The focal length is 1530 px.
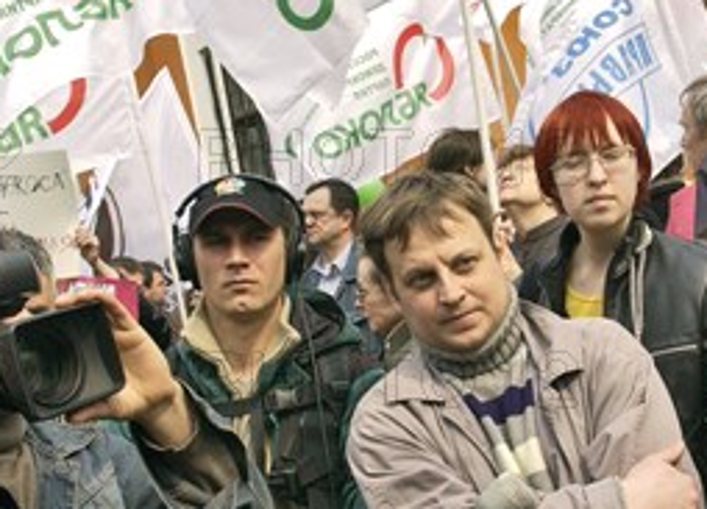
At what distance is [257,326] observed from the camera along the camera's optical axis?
3543 mm

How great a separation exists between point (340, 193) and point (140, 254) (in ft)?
4.84

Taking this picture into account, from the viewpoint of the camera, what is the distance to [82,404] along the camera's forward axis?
2.11 metres

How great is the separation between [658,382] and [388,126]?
4.62 meters

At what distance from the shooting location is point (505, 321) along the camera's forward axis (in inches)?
121

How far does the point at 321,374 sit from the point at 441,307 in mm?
470

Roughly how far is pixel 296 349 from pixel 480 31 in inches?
245

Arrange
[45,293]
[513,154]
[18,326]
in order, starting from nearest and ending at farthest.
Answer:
1. [18,326]
2. [45,293]
3. [513,154]

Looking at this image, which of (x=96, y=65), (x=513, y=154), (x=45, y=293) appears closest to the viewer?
(x=45, y=293)

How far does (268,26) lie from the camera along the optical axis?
5.96 meters

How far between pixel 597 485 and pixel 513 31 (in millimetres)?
9372

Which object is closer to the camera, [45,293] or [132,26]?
[45,293]

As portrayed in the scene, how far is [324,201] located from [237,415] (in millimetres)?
3293

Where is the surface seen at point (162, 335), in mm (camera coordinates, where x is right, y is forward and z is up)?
(-661, 5387, -282)

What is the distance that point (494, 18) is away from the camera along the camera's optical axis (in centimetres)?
709

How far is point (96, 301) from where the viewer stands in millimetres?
2174

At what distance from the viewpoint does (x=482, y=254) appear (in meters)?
3.09

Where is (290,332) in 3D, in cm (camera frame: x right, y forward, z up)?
(-14, 351, -18)

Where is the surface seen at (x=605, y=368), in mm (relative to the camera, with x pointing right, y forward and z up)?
(490, 2945, -222)

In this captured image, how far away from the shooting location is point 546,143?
3.76m

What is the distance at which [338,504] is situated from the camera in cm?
329

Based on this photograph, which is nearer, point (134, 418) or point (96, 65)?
point (134, 418)

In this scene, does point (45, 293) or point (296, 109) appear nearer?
point (45, 293)
